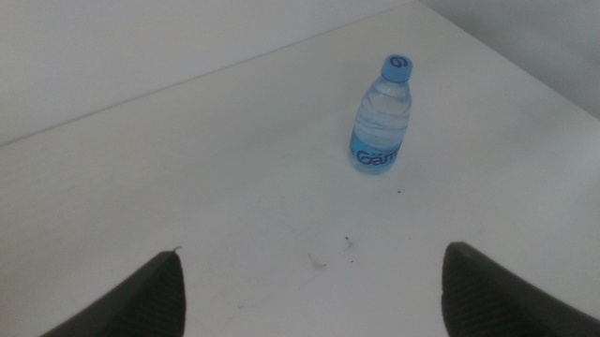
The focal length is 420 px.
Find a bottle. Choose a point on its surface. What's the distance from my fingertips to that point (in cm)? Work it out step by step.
Where the fingertips would meet: pixel (318, 272), depth: about 11.9 cm
Bottle: pixel (384, 109), depth: about 47.5 cm
Ahead = object depth - fingertip depth = 47.5 - 11.9 = 35.6 cm
Right of the fingertips: about 8.6 cm
Down from the fingertips: about -9.8 cm
Straight-line distance = sqrt(ahead^2 + right^2 + down^2) = sqrt(35.6^2 + 8.6^2 + (-9.8)^2) = 37.9 cm
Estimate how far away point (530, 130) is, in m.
0.632
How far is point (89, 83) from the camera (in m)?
0.581
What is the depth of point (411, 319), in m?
0.445
